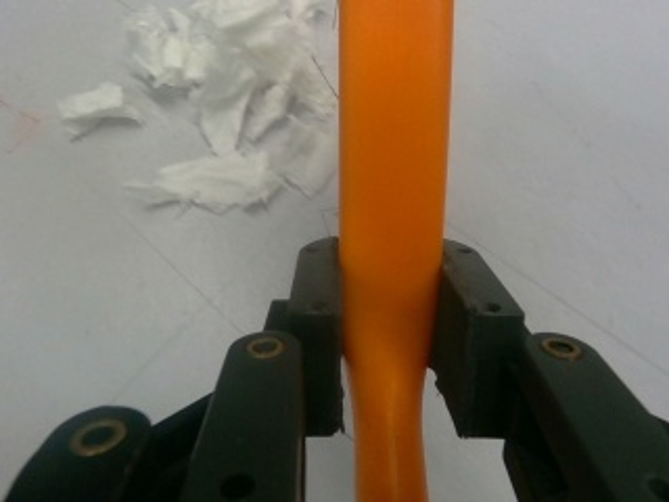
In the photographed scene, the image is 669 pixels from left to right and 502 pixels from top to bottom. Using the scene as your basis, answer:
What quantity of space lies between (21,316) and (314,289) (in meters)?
0.18

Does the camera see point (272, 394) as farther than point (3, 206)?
No

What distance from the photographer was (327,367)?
79mm

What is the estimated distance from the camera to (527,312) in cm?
17.4

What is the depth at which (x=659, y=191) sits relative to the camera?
0.19m

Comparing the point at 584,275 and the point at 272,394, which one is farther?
the point at 584,275

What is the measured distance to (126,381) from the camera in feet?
0.61

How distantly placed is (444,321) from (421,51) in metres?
0.05

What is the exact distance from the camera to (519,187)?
7.69 inches

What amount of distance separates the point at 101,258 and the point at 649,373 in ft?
0.75

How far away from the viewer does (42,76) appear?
261 mm

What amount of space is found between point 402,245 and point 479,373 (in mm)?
28

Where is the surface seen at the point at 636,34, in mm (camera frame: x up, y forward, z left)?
(106, 218, -148)

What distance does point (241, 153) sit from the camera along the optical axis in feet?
0.72

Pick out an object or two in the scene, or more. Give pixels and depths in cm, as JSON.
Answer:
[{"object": "orange handle", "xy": [394, 210], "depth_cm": 8.9}]

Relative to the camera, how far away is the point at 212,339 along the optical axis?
18.7cm

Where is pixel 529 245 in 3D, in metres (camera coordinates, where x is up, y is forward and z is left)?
(0.002, 0.185, -0.081)
